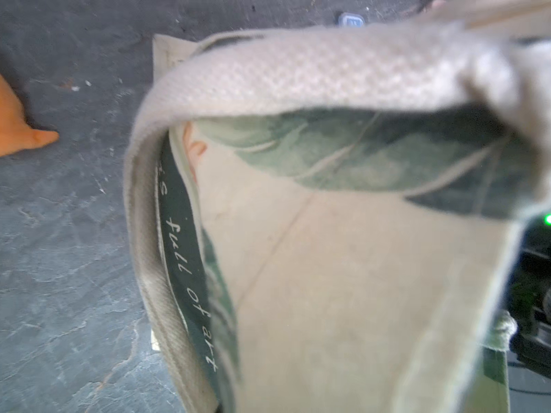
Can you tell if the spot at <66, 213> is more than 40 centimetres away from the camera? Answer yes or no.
No

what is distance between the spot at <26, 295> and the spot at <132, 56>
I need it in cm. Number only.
27.4

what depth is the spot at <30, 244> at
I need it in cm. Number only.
23.1

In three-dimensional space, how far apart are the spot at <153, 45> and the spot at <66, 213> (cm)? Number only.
21.4

